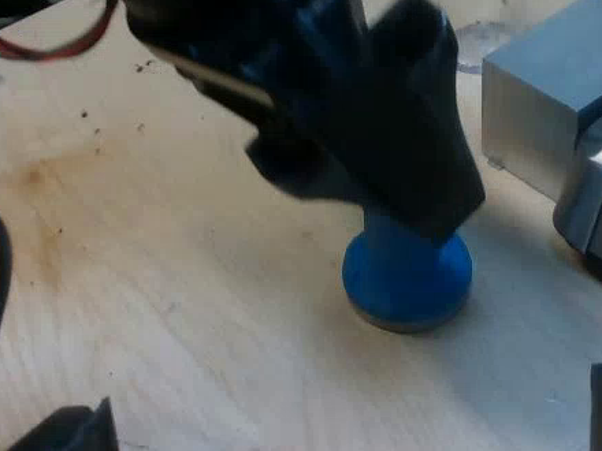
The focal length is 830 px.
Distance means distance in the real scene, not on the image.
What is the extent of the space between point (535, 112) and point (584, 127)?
0.072 feet

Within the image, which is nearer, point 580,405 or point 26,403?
point 580,405

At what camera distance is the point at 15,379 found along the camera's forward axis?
1.079ft

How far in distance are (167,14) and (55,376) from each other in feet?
0.581

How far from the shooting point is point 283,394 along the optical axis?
30.4 cm

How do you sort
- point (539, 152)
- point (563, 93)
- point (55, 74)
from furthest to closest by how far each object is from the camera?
point (55, 74)
point (539, 152)
point (563, 93)

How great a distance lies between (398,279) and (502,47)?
0.361 ft

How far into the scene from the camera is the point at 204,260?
1.173 ft

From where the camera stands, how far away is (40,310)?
35.2cm

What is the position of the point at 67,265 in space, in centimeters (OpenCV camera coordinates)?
(-10.1, 1.8, 36.7)

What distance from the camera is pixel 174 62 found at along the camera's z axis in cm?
21.5

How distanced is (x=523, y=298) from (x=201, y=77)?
167 mm

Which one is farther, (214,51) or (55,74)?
(55,74)

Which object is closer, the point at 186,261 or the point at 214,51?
the point at 214,51

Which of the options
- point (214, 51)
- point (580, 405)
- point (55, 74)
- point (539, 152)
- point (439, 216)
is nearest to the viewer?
point (214, 51)

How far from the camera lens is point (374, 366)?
12.05 inches

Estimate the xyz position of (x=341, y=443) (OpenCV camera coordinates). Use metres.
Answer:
(0.014, 0.076, 0.286)

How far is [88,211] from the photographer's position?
0.390m

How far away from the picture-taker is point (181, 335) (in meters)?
0.331

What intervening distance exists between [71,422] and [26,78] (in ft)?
1.333

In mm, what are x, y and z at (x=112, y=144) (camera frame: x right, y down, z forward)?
(-93, -40, 422)

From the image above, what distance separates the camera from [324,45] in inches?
6.92

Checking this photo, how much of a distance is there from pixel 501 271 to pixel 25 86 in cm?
28.3
